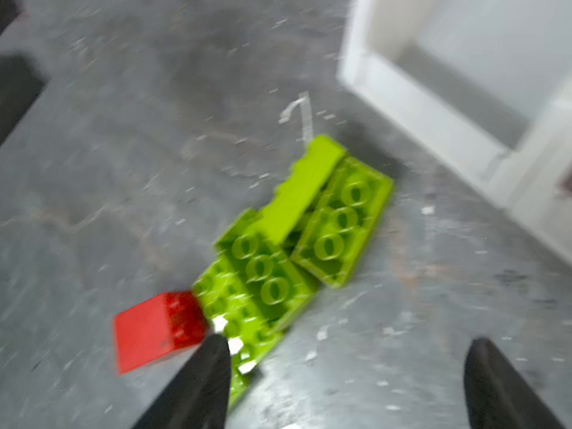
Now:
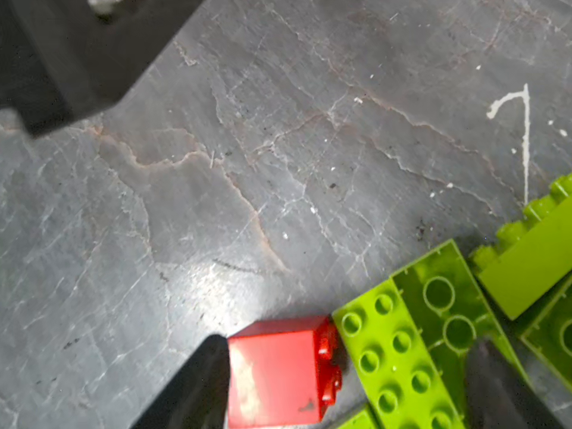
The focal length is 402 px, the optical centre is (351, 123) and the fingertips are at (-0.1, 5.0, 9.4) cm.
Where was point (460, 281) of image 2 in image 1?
[255, 232]
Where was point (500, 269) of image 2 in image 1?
[271, 214]
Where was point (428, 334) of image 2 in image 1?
[242, 275]
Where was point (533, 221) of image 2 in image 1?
[290, 177]
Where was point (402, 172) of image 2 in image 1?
[232, 177]
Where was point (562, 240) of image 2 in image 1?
[305, 183]
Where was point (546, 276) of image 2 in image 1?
[297, 210]
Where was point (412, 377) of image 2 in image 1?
[242, 310]
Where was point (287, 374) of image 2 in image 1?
[148, 326]
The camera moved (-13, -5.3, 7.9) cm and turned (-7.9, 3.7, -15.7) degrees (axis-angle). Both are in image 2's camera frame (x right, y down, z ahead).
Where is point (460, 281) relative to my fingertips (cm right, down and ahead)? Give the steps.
Same point in image 1: (255, 232)
Lens distortion: small
Without the rotation = (255, 232) rotated by (7.9, -3.7, 15.7) degrees = (211, 143)
Parallax in x = 211 − 460 = -249 px
Pixels from centre = 211 − 351 = -140 px
Depth = (focal length × move right − pixels from centre × move ahead) ÷ parallax = (402 × (-13) − (-140) × 7.9) ÷ (-249) = (-5226 − (-1106)) ÷ (-249) = -4120 ÷ (-249) = 16.5 cm
Right of the camera ≈ 4.5 cm
Down from the camera ≈ 6.1 cm
Offset = (right, down, depth) − fingertips = (4.5, 6.1, 16.5) − (-0.1, 5.0, 9.4) = (4.6, 1.1, 7.1) cm
Between the fingers? no
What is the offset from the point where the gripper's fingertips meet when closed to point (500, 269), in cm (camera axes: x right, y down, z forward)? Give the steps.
Same point in image 1: (271, 214)
Lens distortion: small
Without the rotation = (271, 214) rotated by (7.9, -3.7, 15.7) degrees = (231, 130)
Parallax in x = 231 − 500 = -269 px
Pixels from centre = 231 − 351 = -120 px
Depth = (focal length × move right − pixels from centre × move ahead) ÷ parallax = (402 × (-13) − (-120) × 7.9) ÷ (-269) = (-5226 − (-948)) ÷ (-269) = -4278 ÷ (-269) = 15.9 cm
Right of the camera ≈ 6.0 cm
Down from the camera ≈ 5.5 cm
Offset = (right, down, depth) − fingertips = (6.0, 5.5, 15.9) − (-0.1, 5.0, 9.4) = (6.1, 0.5, 6.5) cm
Between the fingers? no
